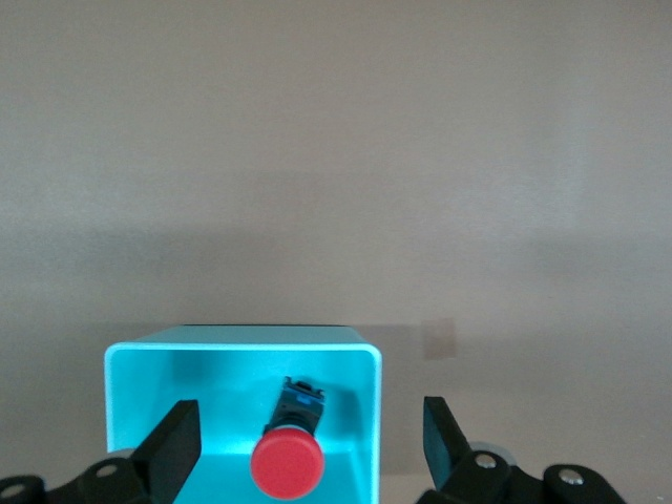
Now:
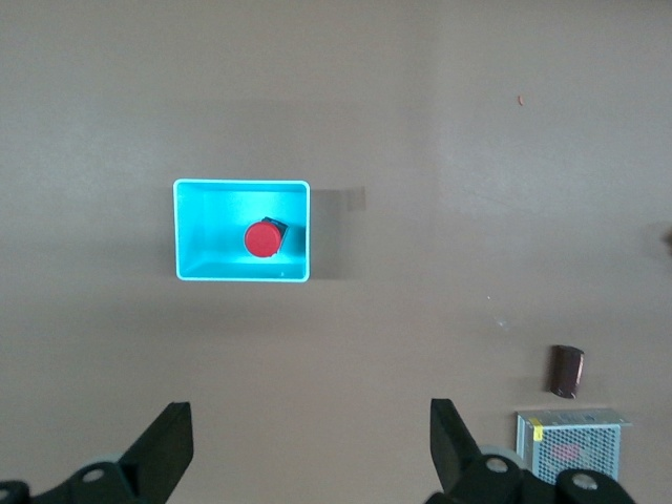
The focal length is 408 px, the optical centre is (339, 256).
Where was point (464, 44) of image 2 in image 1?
[620, 77]
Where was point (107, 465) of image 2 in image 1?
on the gripper
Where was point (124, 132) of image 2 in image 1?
[24, 232]
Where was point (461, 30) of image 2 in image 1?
[615, 54]
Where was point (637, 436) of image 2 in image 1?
out of view
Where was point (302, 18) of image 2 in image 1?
[346, 32]
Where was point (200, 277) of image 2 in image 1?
out of view
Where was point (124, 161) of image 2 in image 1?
[24, 282]
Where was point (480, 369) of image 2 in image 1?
out of view
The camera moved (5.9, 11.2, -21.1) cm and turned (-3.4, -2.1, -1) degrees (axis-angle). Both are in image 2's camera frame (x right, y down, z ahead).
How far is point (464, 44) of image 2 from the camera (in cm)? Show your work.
In image 1: (620, 77)
Lens distortion: small
Corrected for the turn = (620, 77) rotated by (3.4, 2.1, 1) degrees = (655, 47)
Shift in x = 655 - 464 = 191 px
Pixels from centre = 655 - 339 = 316 px
Depth = (focal length × move right - pixels from centre × move ahead) / shift = (408 × 5.9 - 316 × (-21.1)) / 191 = (2407.2 - (-6667.6)) / 191 = 9074.8 / 191 = 47.5 cm
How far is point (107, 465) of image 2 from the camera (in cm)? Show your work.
In image 1: it moves with the camera, so can't triangulate
Depth ≈ 10.8 cm
